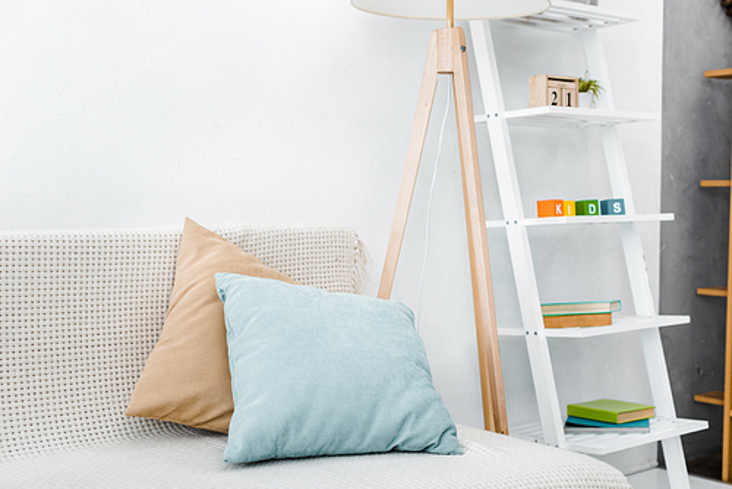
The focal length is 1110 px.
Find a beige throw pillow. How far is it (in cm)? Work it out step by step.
Location: (195, 337)
Opposite edges: (176, 422), (217, 234)
Size in the image = √((217 - 176)² + (422 - 234)²) = 192 px
True size ≈ 39.5 cm
Distance from the camera = focal length × true size / size in the image = 1110 × 39.5 / 192 = 228.4 cm
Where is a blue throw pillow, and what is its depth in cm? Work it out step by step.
Location: (327, 374)
Opposite edges: (227, 333), (456, 432)
Size in the image = √((456 - 227)² + (432 - 333)²) = 249 px
True size ≈ 49.8 cm
Distance from the camera = focal length × true size / size in the image = 1110 × 49.8 / 249 = 222.0 cm
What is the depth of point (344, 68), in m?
2.871
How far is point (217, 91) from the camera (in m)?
2.676
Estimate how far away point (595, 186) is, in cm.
343.2
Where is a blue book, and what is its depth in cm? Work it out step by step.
Location: (603, 423)
Opposite edges: (567, 420), (649, 425)
Size in the image = √((649 - 567)² + (425 - 420)²) = 82 px
True size ≈ 22.5 cm
Distance from the camera = focal length × true size / size in the image = 1110 × 22.5 / 82 = 304.6 cm
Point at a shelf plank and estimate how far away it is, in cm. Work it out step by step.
Location: (615, 439)
Opposite edges: (511, 435), (707, 426)
Size in the image = √((707 - 511)² + (435 - 426)²) = 196 px
True size ≈ 51.0 cm
Distance from the camera = focal length × true size / size in the image = 1110 × 51.0 / 196 = 288.8 cm
